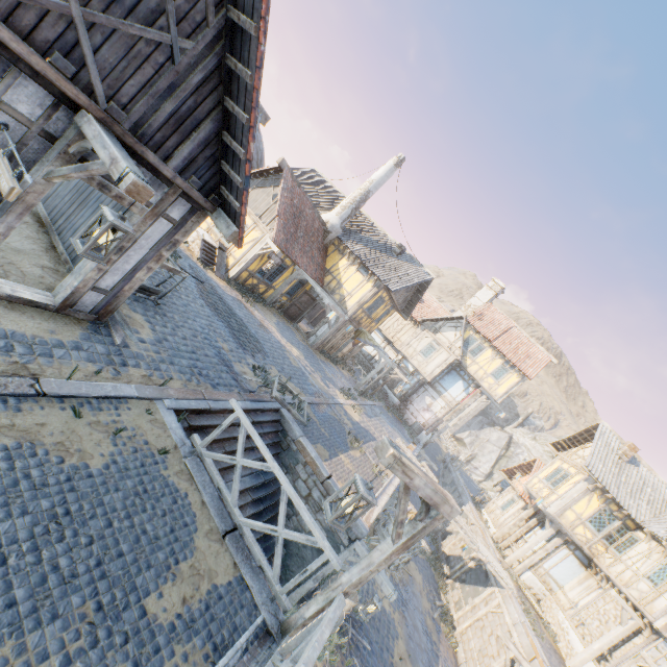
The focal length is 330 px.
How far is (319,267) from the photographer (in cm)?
2084

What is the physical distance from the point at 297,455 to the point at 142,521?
19.3 feet

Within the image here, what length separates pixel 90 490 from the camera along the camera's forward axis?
3930 mm

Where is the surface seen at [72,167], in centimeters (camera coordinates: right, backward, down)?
(-295, -377, -188)

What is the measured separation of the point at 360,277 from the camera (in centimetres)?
2081

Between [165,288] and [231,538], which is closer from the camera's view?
[231,538]

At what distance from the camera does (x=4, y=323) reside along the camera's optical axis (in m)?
4.64

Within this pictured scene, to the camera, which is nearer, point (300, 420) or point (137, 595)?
point (137, 595)

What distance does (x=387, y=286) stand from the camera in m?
19.5

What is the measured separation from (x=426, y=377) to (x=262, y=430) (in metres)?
21.7

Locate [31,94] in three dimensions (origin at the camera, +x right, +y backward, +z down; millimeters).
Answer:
(-3249, -3592, -2576)

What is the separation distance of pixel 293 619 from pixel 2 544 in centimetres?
352

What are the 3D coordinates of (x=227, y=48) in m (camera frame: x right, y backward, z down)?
(-1.30, -4.11, -3.52)

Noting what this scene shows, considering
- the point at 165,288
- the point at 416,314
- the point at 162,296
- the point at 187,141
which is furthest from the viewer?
the point at 416,314

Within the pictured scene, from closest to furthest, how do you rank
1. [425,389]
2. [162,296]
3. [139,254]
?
[139,254] < [162,296] < [425,389]

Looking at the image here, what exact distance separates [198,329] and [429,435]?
81.0 ft

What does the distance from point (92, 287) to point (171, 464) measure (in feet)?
10.7

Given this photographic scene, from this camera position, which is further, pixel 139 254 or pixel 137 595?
pixel 139 254

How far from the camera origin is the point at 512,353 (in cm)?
2722

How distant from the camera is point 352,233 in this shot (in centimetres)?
2216

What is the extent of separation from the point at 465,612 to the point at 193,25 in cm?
2294

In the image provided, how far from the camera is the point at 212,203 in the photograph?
5559 mm

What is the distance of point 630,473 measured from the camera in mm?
18625
